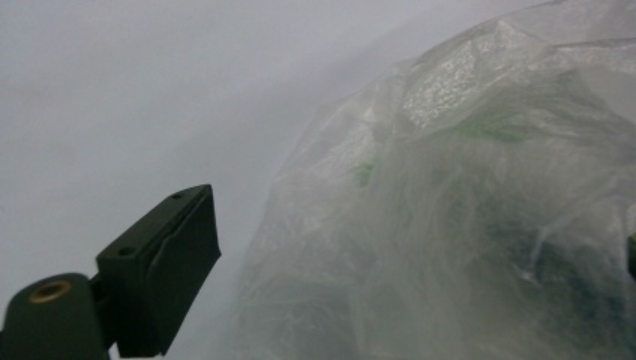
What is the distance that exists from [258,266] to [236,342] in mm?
34

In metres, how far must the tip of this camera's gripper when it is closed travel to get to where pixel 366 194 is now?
0.050

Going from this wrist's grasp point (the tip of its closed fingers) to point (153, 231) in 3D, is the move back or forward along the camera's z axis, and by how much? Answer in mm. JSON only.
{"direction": "back", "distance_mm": 47}

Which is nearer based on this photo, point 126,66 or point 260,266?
point 260,266

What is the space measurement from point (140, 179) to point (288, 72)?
102 mm

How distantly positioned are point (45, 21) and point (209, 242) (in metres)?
0.193

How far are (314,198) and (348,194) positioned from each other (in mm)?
17

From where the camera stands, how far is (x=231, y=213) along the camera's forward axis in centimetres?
16.5

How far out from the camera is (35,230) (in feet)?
0.500

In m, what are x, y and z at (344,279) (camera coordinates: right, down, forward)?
(0.012, 0.044, 0.145)

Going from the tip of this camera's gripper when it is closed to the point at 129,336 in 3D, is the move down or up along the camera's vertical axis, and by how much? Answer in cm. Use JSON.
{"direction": "down", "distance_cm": 2.3}

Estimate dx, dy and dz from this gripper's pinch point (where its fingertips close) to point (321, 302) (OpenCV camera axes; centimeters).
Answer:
(-0.8, 4.6, 2.8)

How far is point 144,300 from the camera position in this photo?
6.1 cm

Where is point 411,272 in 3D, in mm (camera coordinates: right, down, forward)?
(44, 43, 152)

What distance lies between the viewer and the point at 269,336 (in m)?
0.138

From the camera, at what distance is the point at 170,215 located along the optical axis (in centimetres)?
7.3

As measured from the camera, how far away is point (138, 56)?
7.33 inches

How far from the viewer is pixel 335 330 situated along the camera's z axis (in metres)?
0.138

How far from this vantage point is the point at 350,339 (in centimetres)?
13.7

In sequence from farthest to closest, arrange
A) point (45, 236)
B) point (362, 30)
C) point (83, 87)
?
point (362, 30)
point (83, 87)
point (45, 236)

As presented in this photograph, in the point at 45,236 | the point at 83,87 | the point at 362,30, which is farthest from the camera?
the point at 362,30

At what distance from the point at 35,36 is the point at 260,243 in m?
0.172

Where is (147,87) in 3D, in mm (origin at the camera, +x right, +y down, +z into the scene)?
(-96, -52, 181)

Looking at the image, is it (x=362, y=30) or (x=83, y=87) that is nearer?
(x=83, y=87)

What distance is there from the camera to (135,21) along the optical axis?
193 mm

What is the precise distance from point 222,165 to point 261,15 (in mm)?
103

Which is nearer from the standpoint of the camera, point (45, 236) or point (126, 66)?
point (45, 236)
